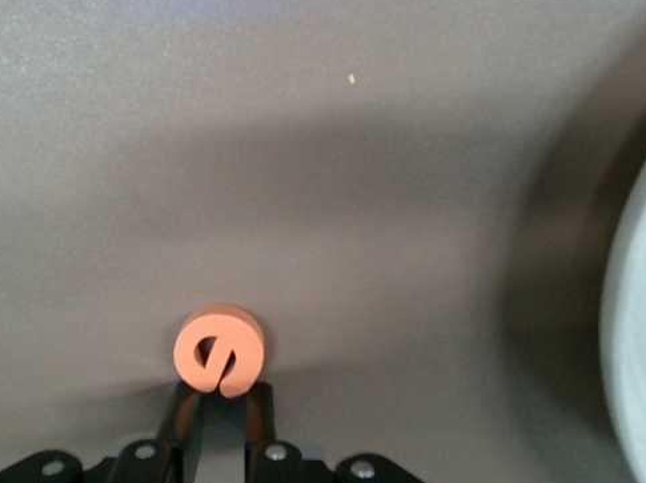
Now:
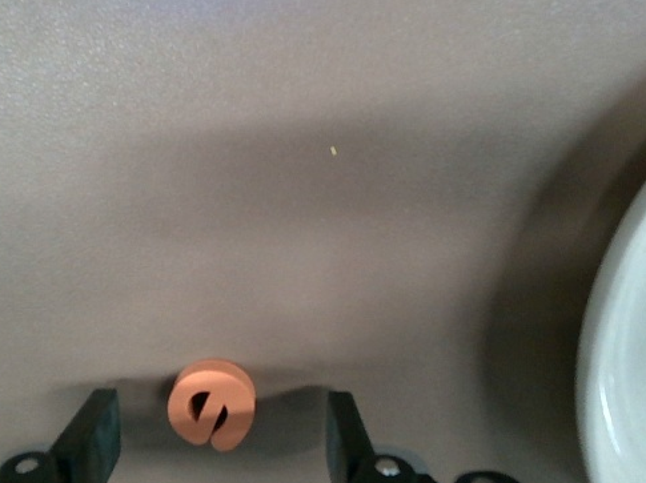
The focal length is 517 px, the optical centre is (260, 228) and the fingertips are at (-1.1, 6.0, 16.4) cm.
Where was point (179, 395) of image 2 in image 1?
[186, 340]
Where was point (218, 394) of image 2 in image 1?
[225, 339]
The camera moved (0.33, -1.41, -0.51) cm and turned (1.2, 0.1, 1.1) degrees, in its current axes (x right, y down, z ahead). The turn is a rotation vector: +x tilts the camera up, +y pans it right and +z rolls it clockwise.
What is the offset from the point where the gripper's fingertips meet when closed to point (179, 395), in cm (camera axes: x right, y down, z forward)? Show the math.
Match in image 1: (186, 340)
Lens distortion: small
Corrected for the turn = (186, 340) rotated by (-1.2, -0.1, -1.1) degrees = (187, 353)
Shift in y = 353 - 395 = -42 px
Pixels from centre = 353 - 228 = 125 px
Depth = (focal length * move down - pixels from centre * move ahead) / shift = (517 * (-1.41) - 125 * (-0.51)) / (-42) = (-728.97 - (-63.75)) / (-42) = -665.22 / (-42) = 15.8 cm
Right of the camera = (x - centre x) * depth / focal length = (179 - 260) * 15.8 / 517 = -2.5 cm
Down from the camera = (y - centre y) * depth / focal length = (395 - 228) * 15.8 / 517 = 5.1 cm
From the fingertips = (right, down, depth) - fingertips = (-2.5, 5.1, 15.8) - (-1.1, 6.0, 16.4) = (-1.4, -0.9, -0.6) cm
Would the fingertips close on that exact spot? yes
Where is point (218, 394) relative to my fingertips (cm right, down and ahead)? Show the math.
Match in image 1: (225, 339)
Lens distortion: small
Corrected for the turn = (225, 339) rotated by (-1.2, -0.1, -1.1) degrees = (226, 351)
Shift in y = 351 - 394 = -43 px
Pixels from centre = 351 - 228 = 123 px
Depth = (focal length * move down - pixels from centre * move ahead) / shift = (517 * (-1.41) - 123 * (-0.51)) / (-43) = (-728.97 - (-62.73)) / (-43) = -666.24 / (-43) = 15.5 cm
Right of the camera = (x - centre x) * depth / focal length = (218 - 260) * 15.5 / 517 = -1.3 cm
Down from the camera = (y - centre y) * depth / focal length = (394 - 228) * 15.5 / 517 = 5.0 cm
From the fingertips = (right, down, depth) - fingertips = (-1.3, 5.0, 15.5) - (-1.1, 6.0, 16.4) = (-0.2, -1.0, -0.9) cm
Would the fingertips close on that exact spot? maybe
